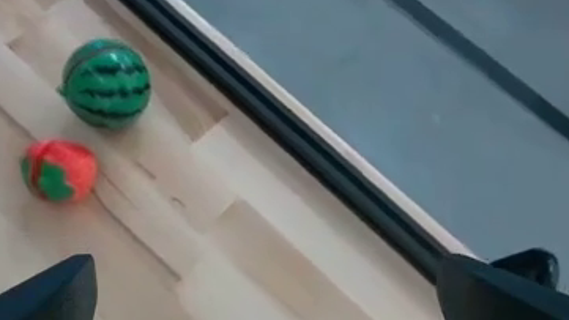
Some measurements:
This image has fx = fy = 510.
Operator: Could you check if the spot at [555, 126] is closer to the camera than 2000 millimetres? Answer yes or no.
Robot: Yes
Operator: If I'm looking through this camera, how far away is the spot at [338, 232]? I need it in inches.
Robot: Roughly 15.2 inches
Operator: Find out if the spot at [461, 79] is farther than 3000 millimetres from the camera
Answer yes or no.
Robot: No
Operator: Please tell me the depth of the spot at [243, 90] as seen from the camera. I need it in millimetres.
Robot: Roughly 404 millimetres
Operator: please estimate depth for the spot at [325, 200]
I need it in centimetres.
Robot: Roughly 39.6 centimetres
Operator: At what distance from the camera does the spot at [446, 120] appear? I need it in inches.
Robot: Roughly 62.0 inches
